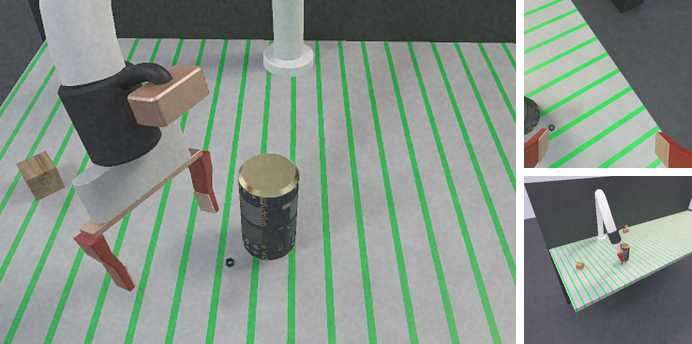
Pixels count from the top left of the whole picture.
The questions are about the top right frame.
The range from the camera to the nut at pixel <550, 126> is 23.8 centimetres.
Measured from the camera, the farther of the spot at pixel <610, 11> and the spot at pixel <571, 9> is the spot at pixel <610, 11>.
The depth of the spot at pixel <666, 109> is 115.0 centimetres.
Taking depth into account, the spot at pixel <662, 35> and the nut at pixel <550, 126> are 132.7 centimetres apart.
